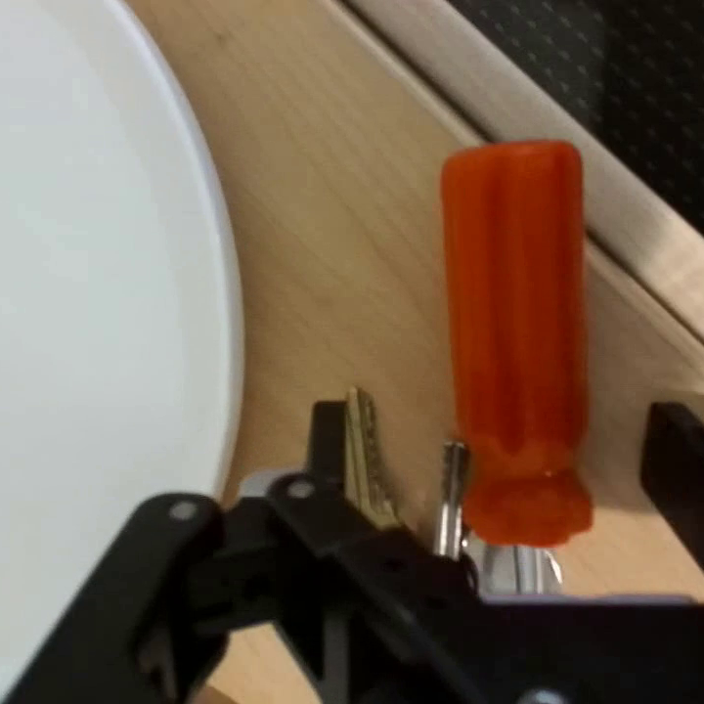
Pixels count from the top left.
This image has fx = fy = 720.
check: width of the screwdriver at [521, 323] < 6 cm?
yes
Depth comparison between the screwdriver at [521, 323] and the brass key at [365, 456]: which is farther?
the brass key
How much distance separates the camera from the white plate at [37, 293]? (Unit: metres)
0.216 m
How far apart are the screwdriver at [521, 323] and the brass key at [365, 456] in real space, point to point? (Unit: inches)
2.1 in
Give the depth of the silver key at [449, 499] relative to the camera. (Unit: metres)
0.178 m
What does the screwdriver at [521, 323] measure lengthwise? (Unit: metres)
0.089 m
